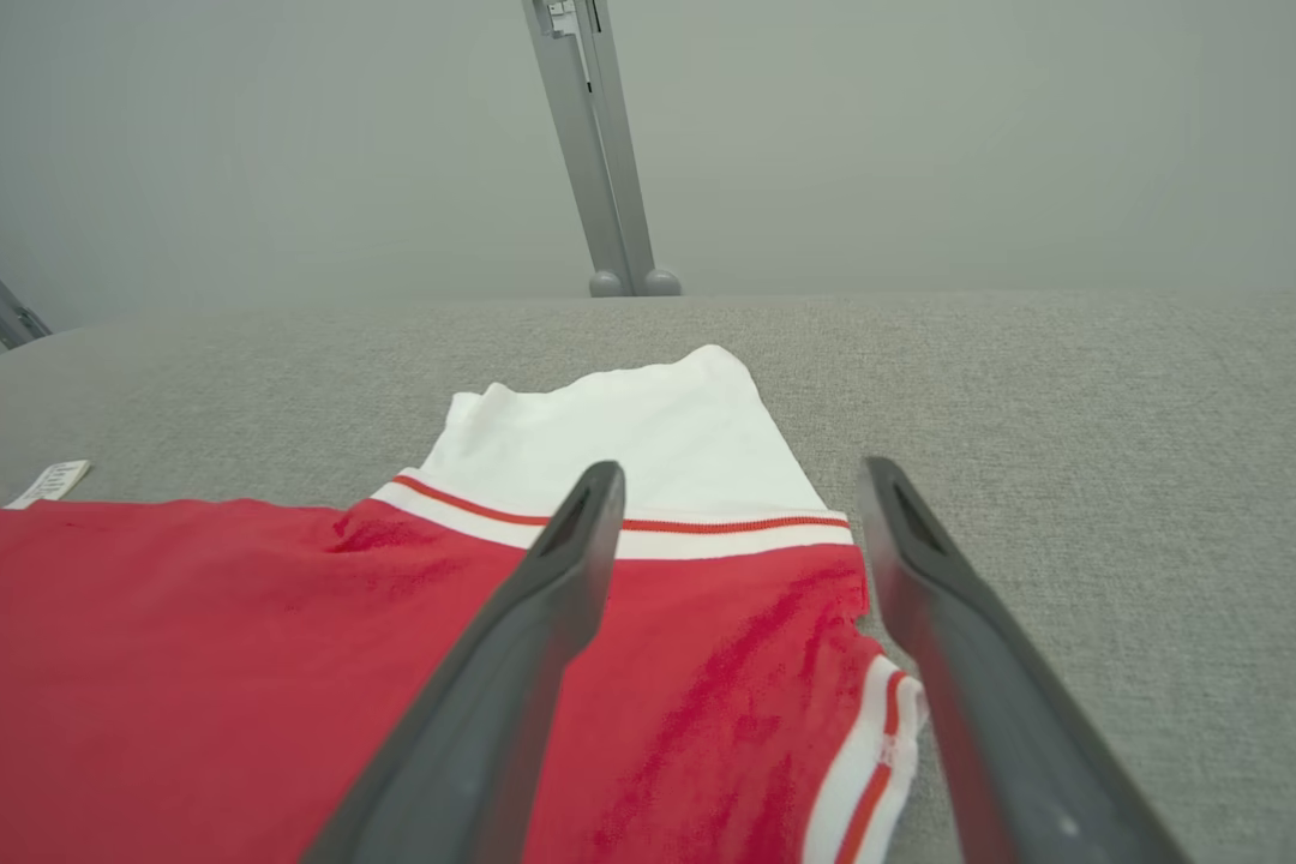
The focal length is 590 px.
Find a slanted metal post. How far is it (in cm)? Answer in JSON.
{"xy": [592, 145], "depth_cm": 58.3}
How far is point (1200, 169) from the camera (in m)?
0.501
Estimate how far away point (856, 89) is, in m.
0.511
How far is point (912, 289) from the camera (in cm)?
62.2
